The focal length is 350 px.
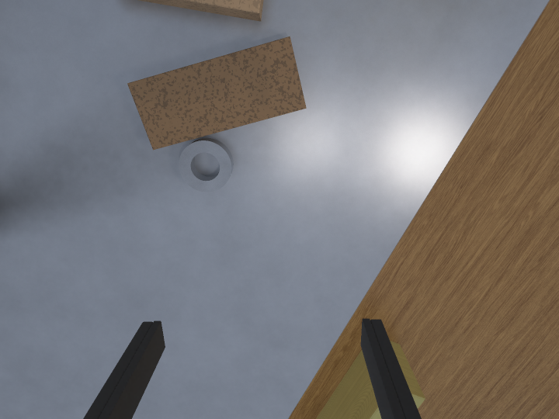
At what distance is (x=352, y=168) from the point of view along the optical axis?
0.410 meters

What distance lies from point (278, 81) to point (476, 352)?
4.346 feet

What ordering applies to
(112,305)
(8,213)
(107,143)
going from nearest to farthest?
(107,143) < (8,213) < (112,305)

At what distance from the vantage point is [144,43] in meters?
0.362

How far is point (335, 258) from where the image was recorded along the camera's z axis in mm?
450

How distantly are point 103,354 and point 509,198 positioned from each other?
3.703 feet

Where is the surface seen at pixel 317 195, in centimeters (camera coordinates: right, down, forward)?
(4.6, -1.7, 42.0)

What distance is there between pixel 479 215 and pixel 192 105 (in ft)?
3.342

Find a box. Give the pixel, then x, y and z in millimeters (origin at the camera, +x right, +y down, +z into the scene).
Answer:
(219, 94), at (-61, -116, 354)

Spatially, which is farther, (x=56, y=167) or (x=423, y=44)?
(x=56, y=167)

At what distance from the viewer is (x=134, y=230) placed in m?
0.433

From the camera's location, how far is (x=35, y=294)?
0.462m

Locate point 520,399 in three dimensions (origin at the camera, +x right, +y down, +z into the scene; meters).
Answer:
(0.923, 0.730, 1.347)

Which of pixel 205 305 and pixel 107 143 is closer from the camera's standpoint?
pixel 107 143

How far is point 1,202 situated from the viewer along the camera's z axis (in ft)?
1.371

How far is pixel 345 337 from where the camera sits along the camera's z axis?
1.235 m

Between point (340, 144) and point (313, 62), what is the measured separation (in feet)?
0.304

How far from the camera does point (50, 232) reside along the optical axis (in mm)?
432
